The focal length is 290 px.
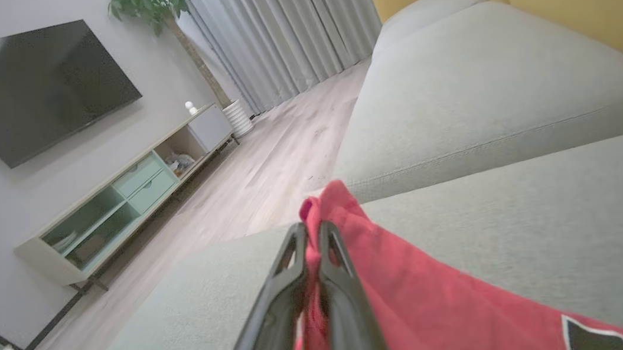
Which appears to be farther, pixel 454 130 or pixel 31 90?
pixel 31 90

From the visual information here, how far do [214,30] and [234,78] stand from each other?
570mm

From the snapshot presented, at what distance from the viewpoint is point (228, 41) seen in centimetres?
367.8

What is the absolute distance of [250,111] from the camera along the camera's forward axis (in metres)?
4.079

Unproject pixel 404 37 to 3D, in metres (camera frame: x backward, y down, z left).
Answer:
(-1.368, -0.610, -0.415)

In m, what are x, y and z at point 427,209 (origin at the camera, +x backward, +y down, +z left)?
(-0.333, 0.040, -0.133)

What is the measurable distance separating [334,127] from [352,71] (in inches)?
58.75

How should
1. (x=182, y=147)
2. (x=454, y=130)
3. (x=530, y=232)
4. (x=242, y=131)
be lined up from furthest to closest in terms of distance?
1. (x=242, y=131)
2. (x=182, y=147)
3. (x=454, y=130)
4. (x=530, y=232)

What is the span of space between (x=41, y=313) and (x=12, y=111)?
1.239 meters

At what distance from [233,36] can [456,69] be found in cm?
350.2

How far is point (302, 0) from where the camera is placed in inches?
128.94

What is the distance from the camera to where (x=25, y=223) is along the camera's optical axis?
1678 millimetres

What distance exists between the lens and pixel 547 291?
19.0 cm

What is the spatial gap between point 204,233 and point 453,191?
1.550m

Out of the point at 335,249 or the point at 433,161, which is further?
the point at 433,161

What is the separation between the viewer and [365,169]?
1.855 ft

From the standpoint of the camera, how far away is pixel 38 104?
73.80 inches

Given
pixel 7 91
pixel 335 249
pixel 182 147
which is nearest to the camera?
pixel 335 249

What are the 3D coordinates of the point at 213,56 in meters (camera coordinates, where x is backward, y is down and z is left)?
(-3.710, -1.439, 1.197)

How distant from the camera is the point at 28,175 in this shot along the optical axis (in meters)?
1.774

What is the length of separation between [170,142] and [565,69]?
2851mm

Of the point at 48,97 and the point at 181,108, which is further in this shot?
the point at 181,108

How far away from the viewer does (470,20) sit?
1.000 metres
